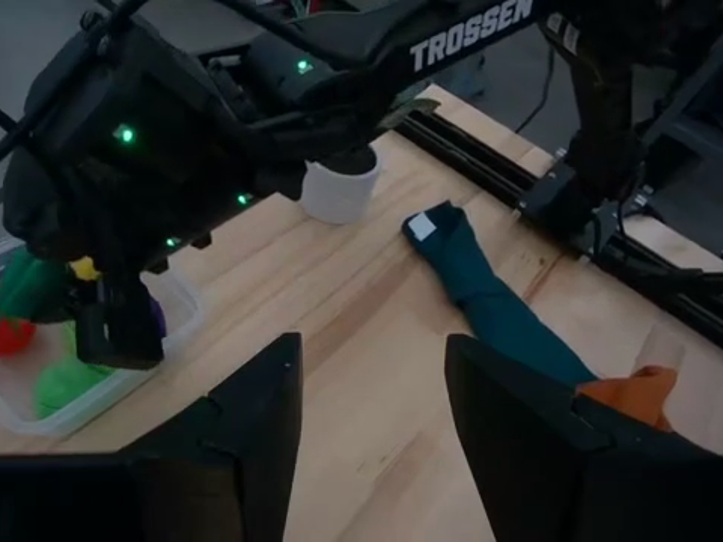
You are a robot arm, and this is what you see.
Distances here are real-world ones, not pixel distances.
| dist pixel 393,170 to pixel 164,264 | 44.7 cm. |
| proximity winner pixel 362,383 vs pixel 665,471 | Pixel 665,471. |
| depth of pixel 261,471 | 6.8 cm. |
